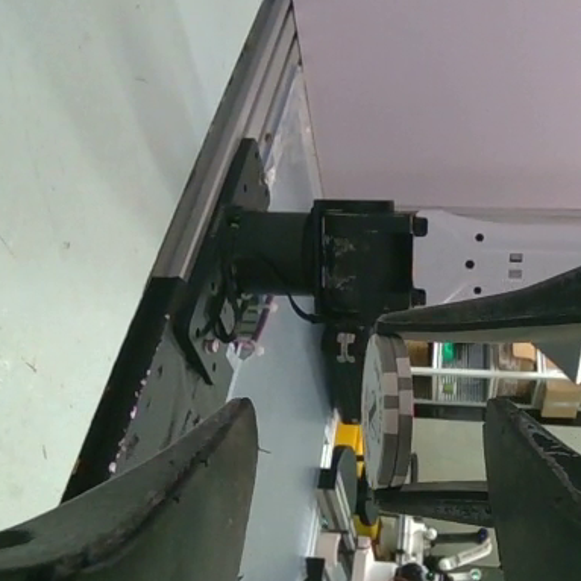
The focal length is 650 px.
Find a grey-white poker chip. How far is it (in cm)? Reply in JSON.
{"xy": [387, 364], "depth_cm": 15.5}
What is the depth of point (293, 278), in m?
0.466
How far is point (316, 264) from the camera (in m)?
0.453
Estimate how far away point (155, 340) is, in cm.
39.0
